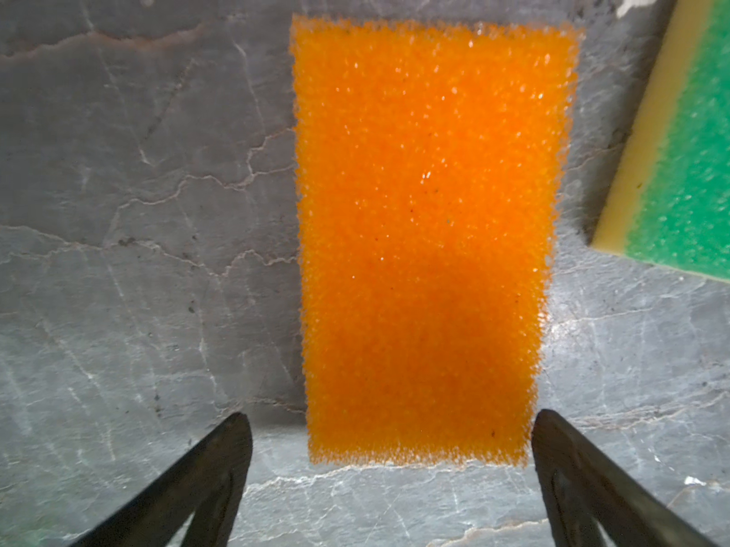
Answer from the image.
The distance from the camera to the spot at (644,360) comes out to 10 cm.
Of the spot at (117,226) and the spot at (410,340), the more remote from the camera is the spot at (117,226).
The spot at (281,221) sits 10 cm from the camera.
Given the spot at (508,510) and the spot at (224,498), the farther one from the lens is the spot at (508,510).
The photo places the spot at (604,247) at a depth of 9 cm.
